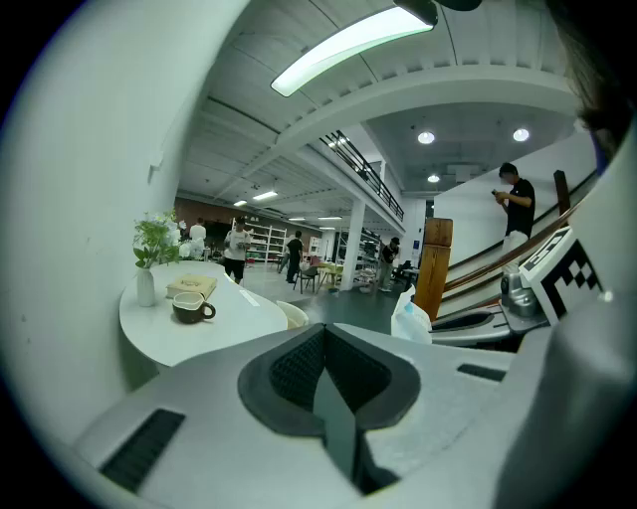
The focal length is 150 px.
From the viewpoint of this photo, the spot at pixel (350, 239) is 3766 millimeters away.
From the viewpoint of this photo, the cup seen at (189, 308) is 324 millimeters away.
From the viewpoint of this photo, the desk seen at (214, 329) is 346 millimeters away.
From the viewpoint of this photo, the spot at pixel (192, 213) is 4212 millimeters away.
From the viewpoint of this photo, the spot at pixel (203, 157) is 2381 millimeters away.
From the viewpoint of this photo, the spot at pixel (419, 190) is 6375 millimeters away.
